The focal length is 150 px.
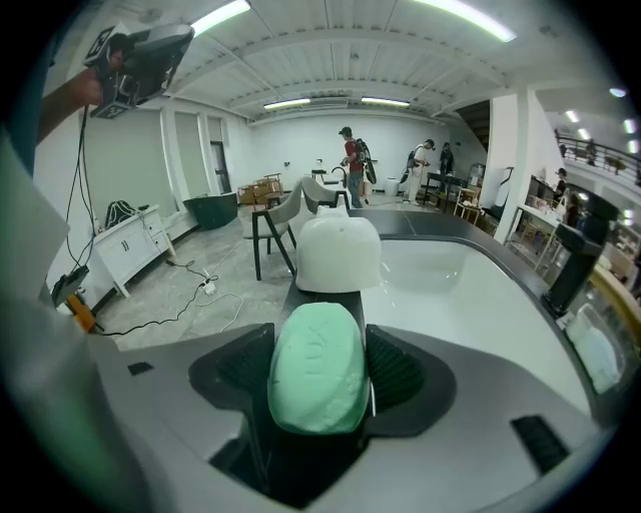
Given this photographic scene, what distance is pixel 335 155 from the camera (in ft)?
14.78

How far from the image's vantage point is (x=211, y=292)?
3.820 feet

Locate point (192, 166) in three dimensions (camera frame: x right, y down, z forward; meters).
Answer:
(-2.888, -1.936, 2.478)

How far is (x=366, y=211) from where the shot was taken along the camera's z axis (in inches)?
16.83

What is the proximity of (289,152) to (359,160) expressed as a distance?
3306mm

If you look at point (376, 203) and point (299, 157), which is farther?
point (299, 157)

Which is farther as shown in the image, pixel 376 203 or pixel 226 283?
pixel 376 203

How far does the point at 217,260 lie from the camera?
1662mm

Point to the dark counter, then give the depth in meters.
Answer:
(421, 225), 0.332 meters

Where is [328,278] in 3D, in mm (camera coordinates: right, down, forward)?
(7, 26, 157)

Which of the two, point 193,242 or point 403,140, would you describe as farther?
point 403,140

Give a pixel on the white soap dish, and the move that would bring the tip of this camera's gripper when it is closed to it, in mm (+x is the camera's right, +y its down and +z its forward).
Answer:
[339, 250], offset (24, -55, 39)

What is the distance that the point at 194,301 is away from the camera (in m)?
1.09

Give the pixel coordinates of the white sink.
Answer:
(471,301)

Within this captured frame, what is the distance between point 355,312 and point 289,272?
52.86 inches

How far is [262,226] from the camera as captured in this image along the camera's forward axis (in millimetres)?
1231

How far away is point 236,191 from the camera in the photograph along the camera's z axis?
13.243 feet

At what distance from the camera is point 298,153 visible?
4.57 m

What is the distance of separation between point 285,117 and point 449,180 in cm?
488.6

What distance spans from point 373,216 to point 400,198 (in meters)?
4.68
